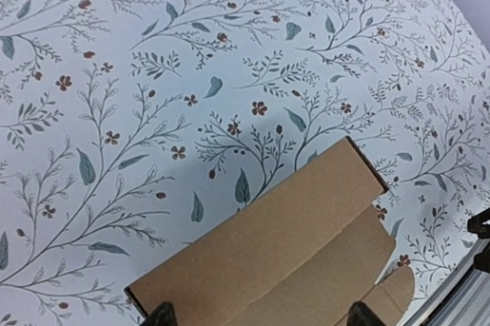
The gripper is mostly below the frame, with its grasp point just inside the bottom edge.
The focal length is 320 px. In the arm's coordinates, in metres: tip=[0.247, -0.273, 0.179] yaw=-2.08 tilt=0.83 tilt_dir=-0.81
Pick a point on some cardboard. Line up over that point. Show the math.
Cardboard: pixel (263, 290)
Where the gripper would land: (215, 296)
Gap right in the picture ≈ 0.027 m
Gap up in the picture ≈ 0.003 m
Picture right, in the arm's axes = (cos(yaw), sin(yaw)) = (cos(-2.08), sin(-2.08)) = (-0.487, -0.873)
Picture up, in the arm's axes = (-sin(yaw), cos(yaw)) = (0.873, -0.487)
Move = gap right · picture right + gap up · picture up = 0.027 · (-0.487, -0.873) + 0.003 · (0.873, -0.487) = (-0.011, -0.025) m
New position = tip + move = (0.247, -0.273) + (-0.011, -0.025) = (0.236, -0.298) m
Distance to move = √((-0.011)² + (-0.025)²) = 0.027 m
Lined up already (within 0.02 m)? 0.027 ≥ 0.02, so no
